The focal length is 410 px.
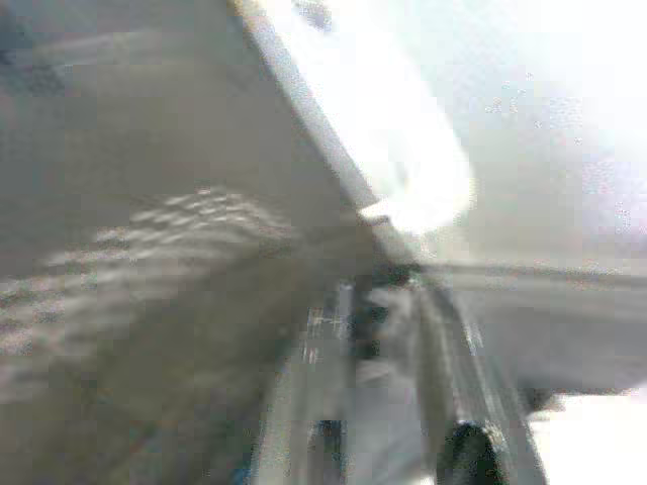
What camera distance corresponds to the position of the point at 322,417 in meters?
0.067

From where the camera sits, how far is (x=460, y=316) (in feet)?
0.286

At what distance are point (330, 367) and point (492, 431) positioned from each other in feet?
0.097

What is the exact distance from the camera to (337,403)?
2.78 inches

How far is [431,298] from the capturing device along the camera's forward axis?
0.307ft

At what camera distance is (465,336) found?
3.18 inches

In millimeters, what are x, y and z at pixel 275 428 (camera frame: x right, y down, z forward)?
(-9, 32, 68)

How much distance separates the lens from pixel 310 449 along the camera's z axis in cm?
6.4

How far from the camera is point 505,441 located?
0.065 m

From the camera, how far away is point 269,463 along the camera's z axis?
6.7 cm

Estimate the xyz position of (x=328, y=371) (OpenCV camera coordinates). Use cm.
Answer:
(0.0, 2.5, 7.6)

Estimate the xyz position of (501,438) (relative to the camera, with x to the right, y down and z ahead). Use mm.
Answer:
(28, 32, 65)

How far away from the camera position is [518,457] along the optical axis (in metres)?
0.066
